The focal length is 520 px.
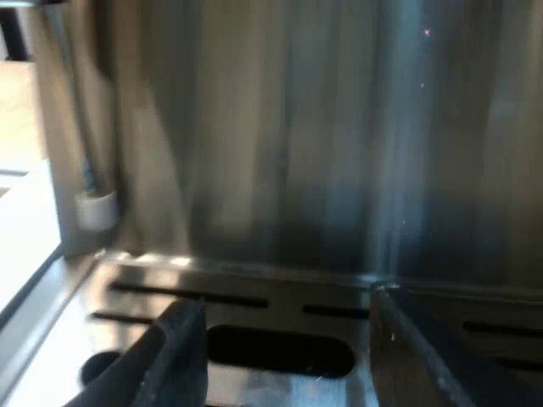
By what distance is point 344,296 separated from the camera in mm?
209

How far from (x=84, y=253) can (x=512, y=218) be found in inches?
7.05

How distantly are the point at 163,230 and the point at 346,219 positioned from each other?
7.7 centimetres

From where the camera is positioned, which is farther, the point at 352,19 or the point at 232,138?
the point at 232,138

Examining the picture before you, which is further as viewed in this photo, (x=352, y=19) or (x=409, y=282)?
(x=409, y=282)

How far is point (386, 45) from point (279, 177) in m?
0.061

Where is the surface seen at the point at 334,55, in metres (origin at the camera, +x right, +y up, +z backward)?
(0.018, 0.052, -0.172)

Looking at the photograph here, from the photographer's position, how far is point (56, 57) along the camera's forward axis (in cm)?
17.4

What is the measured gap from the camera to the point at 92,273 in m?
0.221

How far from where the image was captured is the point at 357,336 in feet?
0.630

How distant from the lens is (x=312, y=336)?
0.192 m

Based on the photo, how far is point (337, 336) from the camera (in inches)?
7.56

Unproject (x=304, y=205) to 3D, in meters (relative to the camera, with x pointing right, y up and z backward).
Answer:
(0.010, 0.003, -0.203)

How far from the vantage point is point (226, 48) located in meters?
0.176

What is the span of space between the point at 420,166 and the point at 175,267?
10.9 centimetres

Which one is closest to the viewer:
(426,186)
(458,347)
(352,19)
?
(458,347)

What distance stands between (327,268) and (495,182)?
0.239ft

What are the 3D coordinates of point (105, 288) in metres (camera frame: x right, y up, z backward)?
(-0.071, -0.031, -0.213)

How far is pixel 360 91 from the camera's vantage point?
0.580ft

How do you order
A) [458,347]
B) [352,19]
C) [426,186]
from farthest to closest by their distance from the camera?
[426,186]
[352,19]
[458,347]

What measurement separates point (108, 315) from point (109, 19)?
0.354 feet

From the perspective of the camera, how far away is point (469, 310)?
20.2 cm

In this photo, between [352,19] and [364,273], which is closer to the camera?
[352,19]
